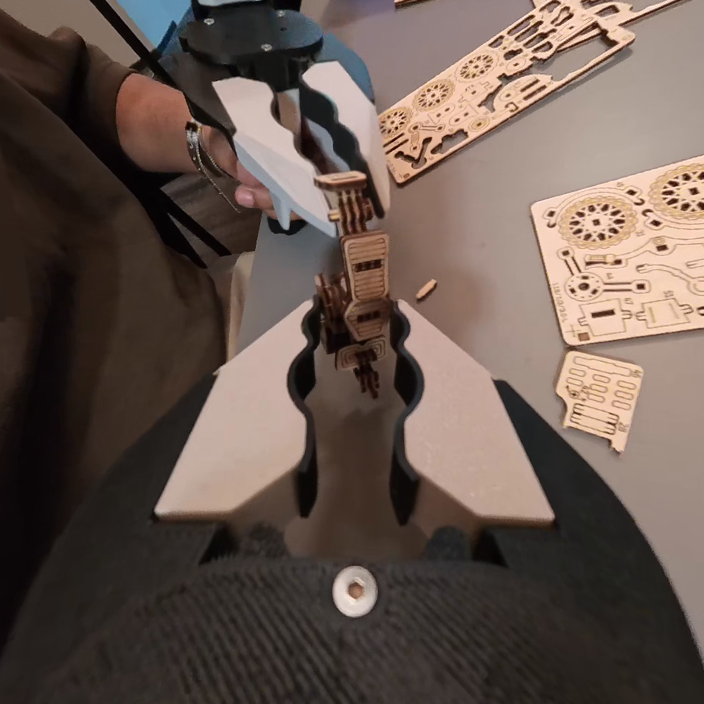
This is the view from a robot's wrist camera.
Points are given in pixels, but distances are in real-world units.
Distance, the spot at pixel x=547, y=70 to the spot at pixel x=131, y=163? about 38.3 cm
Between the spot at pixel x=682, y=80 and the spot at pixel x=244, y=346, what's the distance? about 30.9 cm
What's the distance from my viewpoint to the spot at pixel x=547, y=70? about 24.5 cm
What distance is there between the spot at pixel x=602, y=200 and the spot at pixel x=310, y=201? about 15.5 cm
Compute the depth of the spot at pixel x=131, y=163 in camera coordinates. about 37.3 cm
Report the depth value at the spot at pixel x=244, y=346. about 26.8 cm
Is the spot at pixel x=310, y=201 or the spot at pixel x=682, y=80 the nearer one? the spot at pixel x=310, y=201
